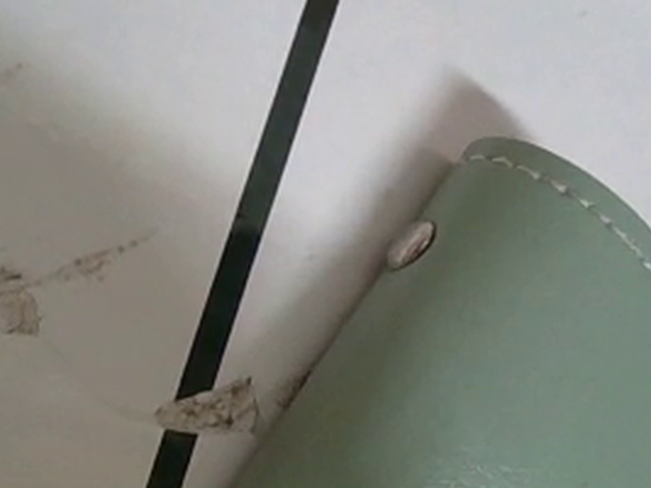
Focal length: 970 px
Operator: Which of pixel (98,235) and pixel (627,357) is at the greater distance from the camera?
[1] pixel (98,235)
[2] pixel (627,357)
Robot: 2
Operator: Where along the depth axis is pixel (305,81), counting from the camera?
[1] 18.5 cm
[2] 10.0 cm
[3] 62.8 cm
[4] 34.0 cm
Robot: 2
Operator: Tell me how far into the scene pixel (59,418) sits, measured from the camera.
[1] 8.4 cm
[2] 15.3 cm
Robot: 1
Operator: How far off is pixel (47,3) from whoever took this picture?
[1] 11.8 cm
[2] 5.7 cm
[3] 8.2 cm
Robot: 3
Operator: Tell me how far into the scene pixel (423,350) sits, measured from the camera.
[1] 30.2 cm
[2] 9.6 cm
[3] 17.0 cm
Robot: 2
